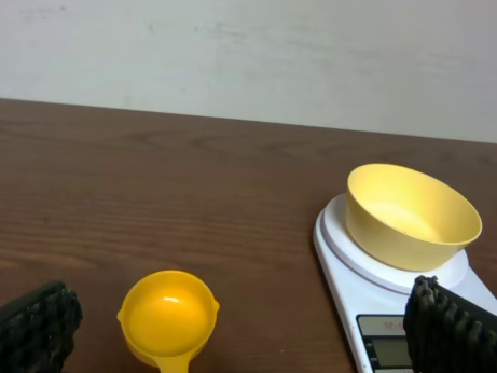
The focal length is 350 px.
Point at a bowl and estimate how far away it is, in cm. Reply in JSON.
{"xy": [413, 222], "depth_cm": 35.4}
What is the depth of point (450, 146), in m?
0.67
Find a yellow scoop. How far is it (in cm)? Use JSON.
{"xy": [167, 315], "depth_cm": 25.9}
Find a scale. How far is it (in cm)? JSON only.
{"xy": [370, 286], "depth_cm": 29.7}
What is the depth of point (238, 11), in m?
0.53
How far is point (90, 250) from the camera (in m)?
0.31
